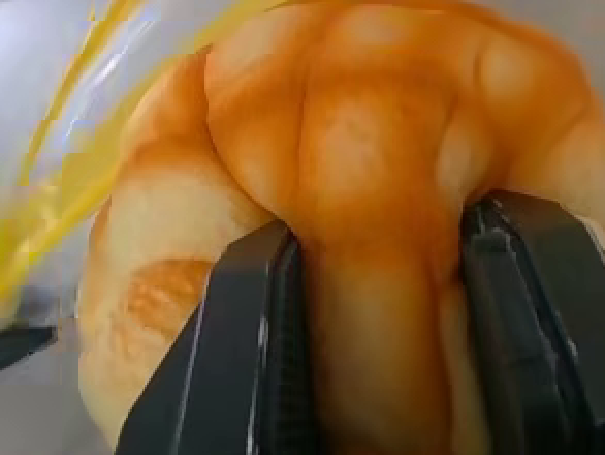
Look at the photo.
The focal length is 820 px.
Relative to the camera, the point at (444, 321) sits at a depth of 79mm.
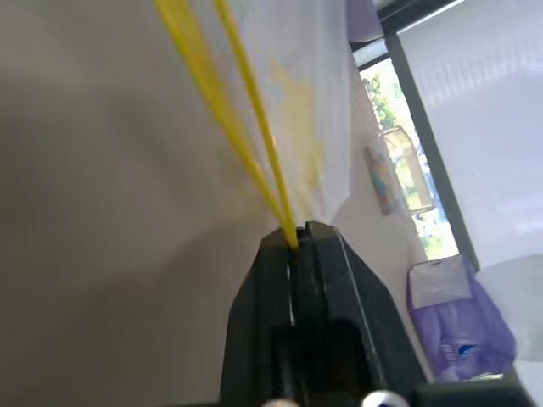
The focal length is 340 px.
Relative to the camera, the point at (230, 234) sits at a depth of 112mm.
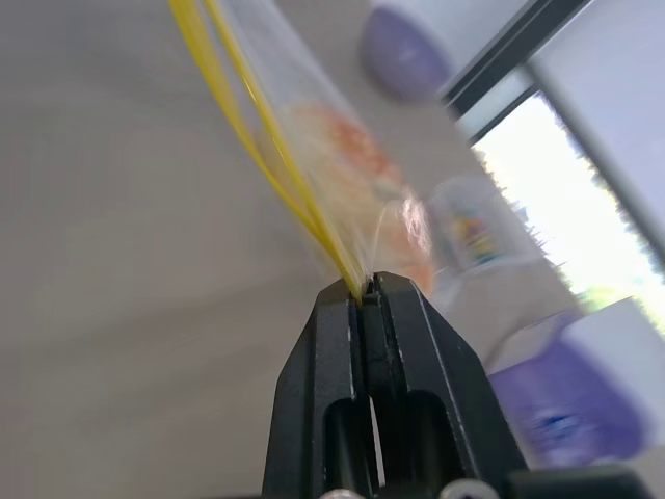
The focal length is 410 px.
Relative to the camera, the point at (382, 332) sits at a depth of 75mm.
